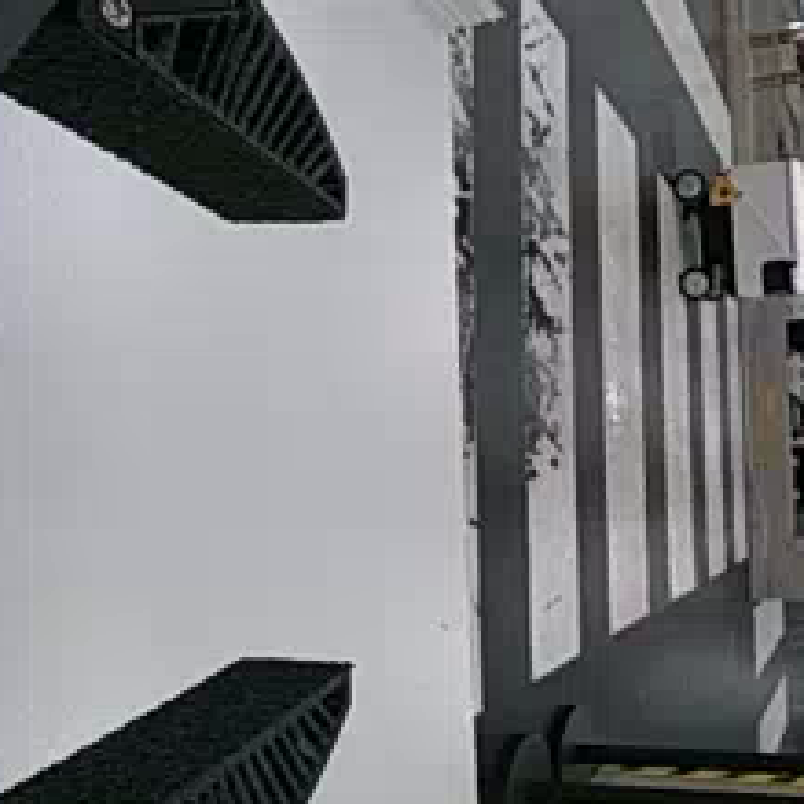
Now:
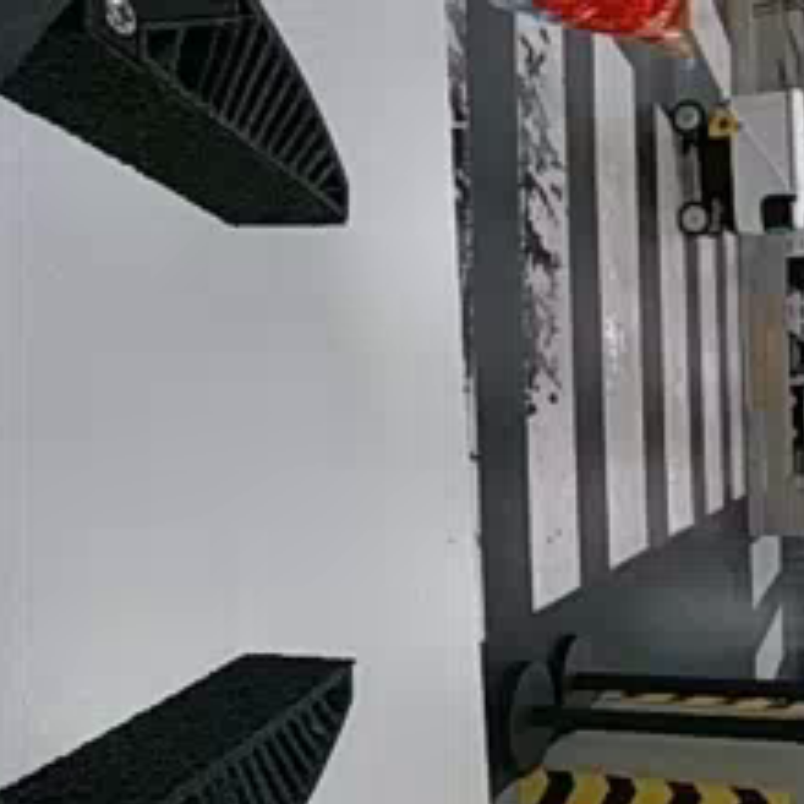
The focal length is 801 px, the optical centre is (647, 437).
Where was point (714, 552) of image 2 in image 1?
[715, 617]
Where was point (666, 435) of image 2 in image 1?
[668, 498]
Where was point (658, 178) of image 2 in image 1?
[660, 244]
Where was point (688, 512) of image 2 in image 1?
[690, 576]
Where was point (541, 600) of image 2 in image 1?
[540, 669]
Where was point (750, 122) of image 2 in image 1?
[750, 191]
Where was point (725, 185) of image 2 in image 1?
[725, 251]
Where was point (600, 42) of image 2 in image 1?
[603, 115]
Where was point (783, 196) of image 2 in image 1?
[783, 261]
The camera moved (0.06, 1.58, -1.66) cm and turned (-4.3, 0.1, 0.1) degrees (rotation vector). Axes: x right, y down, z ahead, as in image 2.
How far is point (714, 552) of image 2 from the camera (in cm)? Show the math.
In image 1: (715, 617)
Lens distortion: small
Without the rotation = (715, 617) rotated by (4.3, -0.1, -0.1) degrees = (713, 555)
Shift in y = 555 - 552 = 3 px, too small to triangulate
Estimated depth ≈ 518.3 cm
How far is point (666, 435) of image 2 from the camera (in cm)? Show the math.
In image 1: (668, 498)
Lens distortion: small
Without the rotation = (668, 498) rotated by (4.3, -0.1, -0.1) degrees = (667, 438)
Shift in y = 438 - 435 = 3 px, too small to triangulate
Estimated depth ≈ 407.8 cm
